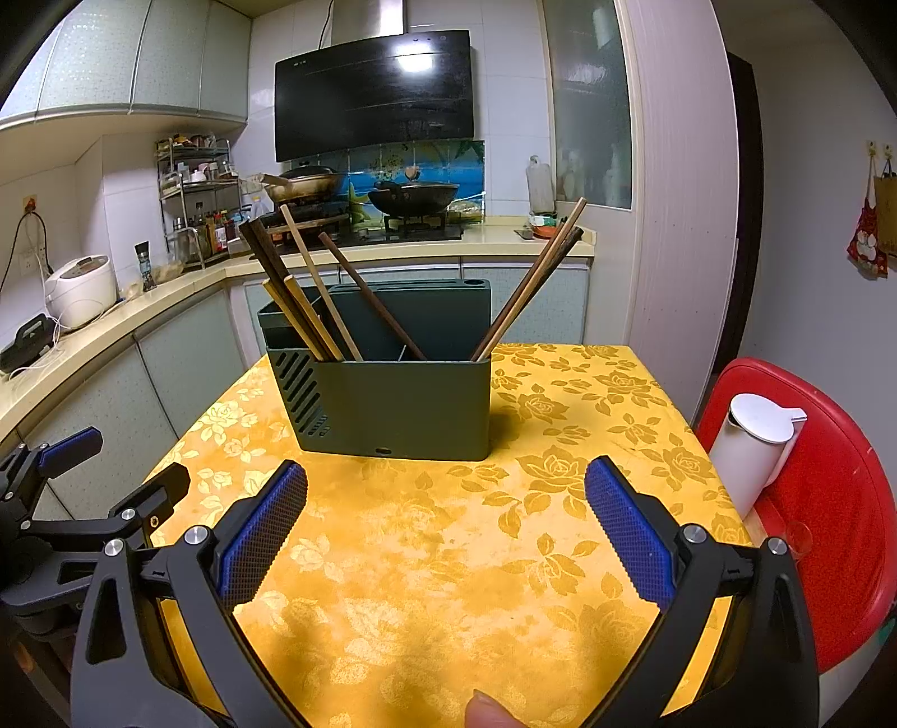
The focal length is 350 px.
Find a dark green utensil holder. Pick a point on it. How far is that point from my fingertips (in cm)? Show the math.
Where the fingertips would meet: at (448, 462), depth ~ 12.9 cm
Dark green utensil holder: at (384, 405), depth ~ 31.4 cm
Ahead = object depth - fingertip depth = 31.4 - 12.9 = 18.5 cm
Right of the fingertips ~ -5.7 cm
Down from the fingertips ~ -0.2 cm
Distance = sqrt(ahead**2 + right**2 + down**2) = sqrt(18.5**2 + (-5.7)**2 + (-0.2)**2) = 19.4 cm
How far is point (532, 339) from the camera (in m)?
1.061
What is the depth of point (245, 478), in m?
0.315
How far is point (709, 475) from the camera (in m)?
0.276
